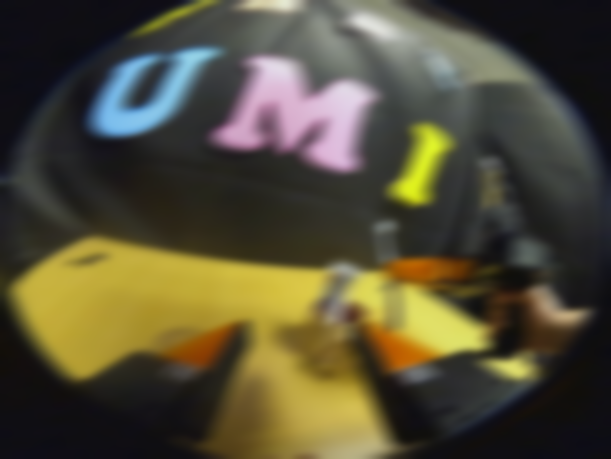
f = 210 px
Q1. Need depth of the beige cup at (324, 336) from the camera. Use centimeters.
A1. From the viewpoint of this photo, the beige cup at (324, 336) is 23.3 centimeters away.

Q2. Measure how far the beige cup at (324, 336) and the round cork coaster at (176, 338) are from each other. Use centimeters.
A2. The 3D distance between the beige cup at (324, 336) and the round cork coaster at (176, 338) comes to 22.6 centimeters.

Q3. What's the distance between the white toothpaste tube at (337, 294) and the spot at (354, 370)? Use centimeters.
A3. The actual distance between the white toothpaste tube at (337, 294) and the spot at (354, 370) is close to 16.3 centimeters.

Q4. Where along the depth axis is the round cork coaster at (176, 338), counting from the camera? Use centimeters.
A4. In this image, the depth of the round cork coaster at (176, 338) is roughly 22.4 centimeters.

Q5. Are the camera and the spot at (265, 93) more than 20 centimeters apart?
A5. Yes.

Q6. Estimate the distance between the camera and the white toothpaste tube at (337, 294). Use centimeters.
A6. Looking through the camera, the white toothpaste tube at (337, 294) is about 25.0 centimeters away.

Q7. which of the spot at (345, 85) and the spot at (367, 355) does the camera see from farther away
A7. Seen from the camera, of the spot at (345, 85) and the spot at (367, 355) the further one is the spot at (345, 85).

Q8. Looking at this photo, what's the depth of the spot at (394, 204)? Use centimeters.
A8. The distance between the lens and the spot at (394, 204) is 57.8 centimeters.

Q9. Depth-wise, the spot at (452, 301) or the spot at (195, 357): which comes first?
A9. When the spot at (452, 301) and the spot at (195, 357) are compared by distance to the camera, the closer is the spot at (195, 357).

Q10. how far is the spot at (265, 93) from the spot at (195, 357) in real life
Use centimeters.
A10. Taking depth into account, the spot at (195, 357) and the spot at (265, 93) are 51.6 centimeters apart.

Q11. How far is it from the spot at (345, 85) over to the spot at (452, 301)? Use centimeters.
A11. The spot at (345, 85) and the spot at (452, 301) are 95.6 centimeters apart.

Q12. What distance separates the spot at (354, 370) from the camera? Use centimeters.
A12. The spot at (354, 370) has a depth from the camera of 24.4 centimeters.

